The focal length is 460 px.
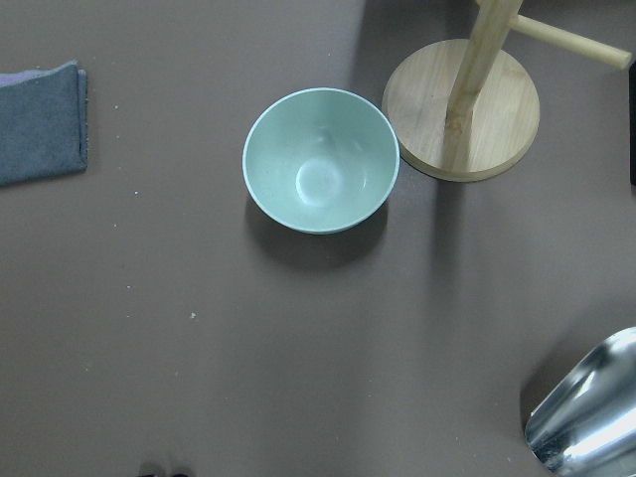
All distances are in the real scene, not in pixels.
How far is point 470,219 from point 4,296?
1.461 feet

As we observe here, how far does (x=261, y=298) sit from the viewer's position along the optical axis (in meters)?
0.42

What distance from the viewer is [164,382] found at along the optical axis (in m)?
0.40

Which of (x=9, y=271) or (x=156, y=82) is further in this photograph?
(x=156, y=82)

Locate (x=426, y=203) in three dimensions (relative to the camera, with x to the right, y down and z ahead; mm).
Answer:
(102, -32, 431)

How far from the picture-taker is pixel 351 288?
415 millimetres

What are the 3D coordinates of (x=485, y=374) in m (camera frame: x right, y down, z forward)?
(0.142, 0.116, 0.389)

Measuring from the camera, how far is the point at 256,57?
1.591ft

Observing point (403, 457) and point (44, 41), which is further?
point (44, 41)

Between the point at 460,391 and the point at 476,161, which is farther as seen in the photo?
the point at 476,161

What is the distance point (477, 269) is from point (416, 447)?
0.527 feet

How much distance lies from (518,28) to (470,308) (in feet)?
0.74

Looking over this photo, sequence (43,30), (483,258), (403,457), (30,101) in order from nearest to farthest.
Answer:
1. (403,457)
2. (483,258)
3. (30,101)
4. (43,30)

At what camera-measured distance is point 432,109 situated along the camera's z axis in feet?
1.45

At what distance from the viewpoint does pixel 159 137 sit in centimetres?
46.8

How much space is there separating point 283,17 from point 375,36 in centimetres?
10.2

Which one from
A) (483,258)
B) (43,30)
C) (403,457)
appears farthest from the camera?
(43,30)

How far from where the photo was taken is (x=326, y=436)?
1.259ft

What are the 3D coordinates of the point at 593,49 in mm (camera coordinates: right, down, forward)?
(170, -116, 281)

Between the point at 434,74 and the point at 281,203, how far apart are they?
20.1 centimetres

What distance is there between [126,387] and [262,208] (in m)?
0.20

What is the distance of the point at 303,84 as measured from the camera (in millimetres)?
473

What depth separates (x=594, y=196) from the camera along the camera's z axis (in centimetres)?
42.3
